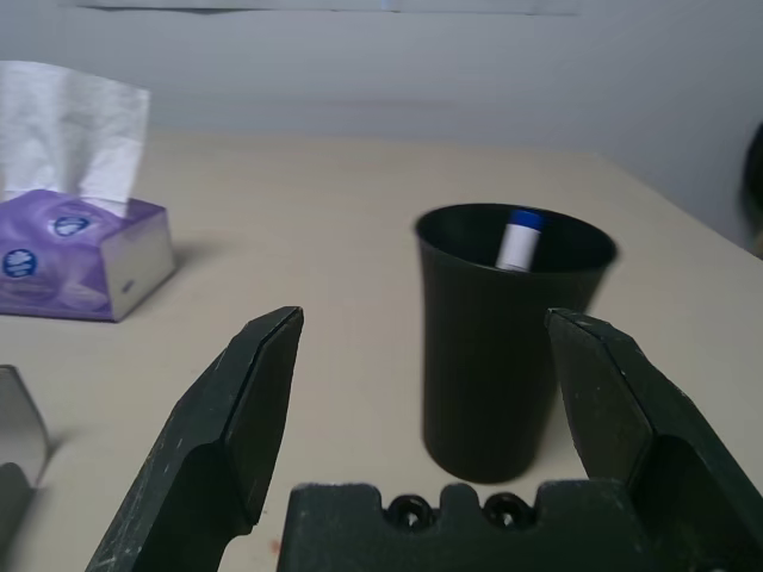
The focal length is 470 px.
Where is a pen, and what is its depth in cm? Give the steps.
Position in the image: (519, 238)
Endpoints: (503, 236), (536, 245)
Span in the image = √((536 − 503)² + (245 − 236)²) = 34 px
True span ≈ 1.6 cm
Distance from the camera = focal length × true span ÷ span in the image = 470 × 1.6 ÷ 34 = 22.1 cm
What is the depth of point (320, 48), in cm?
131.9
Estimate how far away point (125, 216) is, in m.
0.358
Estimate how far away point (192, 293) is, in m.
0.385
